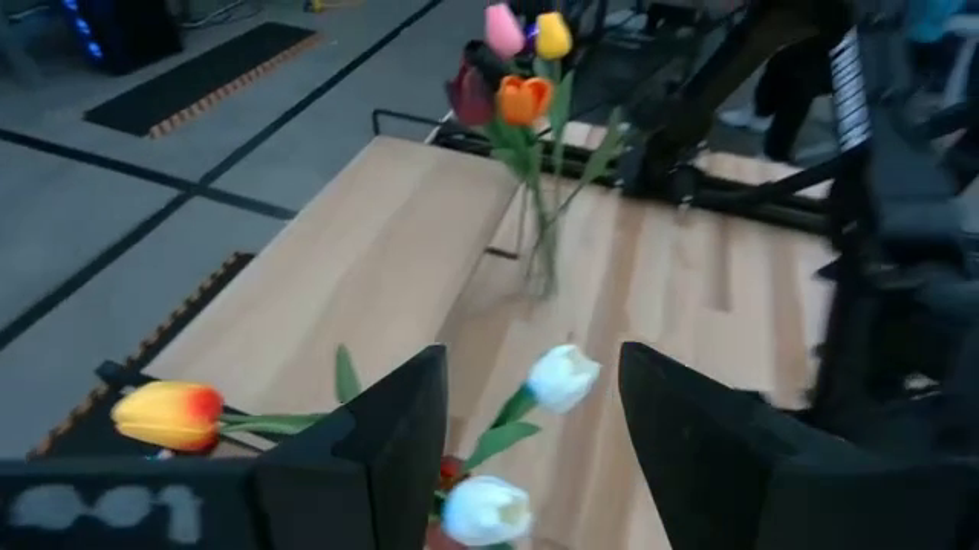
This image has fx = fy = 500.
Q: If a divider is placed between the bloom located at <169, 413> and the white tulip located at <487, 518>, on which side of it in the image does the bloom located at <169, 413> end up, left or right?
A: left
Q: To close the gap between the bloom located at <169, 413> and the white tulip located at <487, 518> by moving only the white tulip located at <487, 518>, which way should the arm slide it in the image, left or right?
A: left
Q: If rows were numbered upward starting from the bottom edge, which of the bloom located at <169, 413> or the pink tulip located at <505, 32> would be in a higher-numbered row?
A: the pink tulip
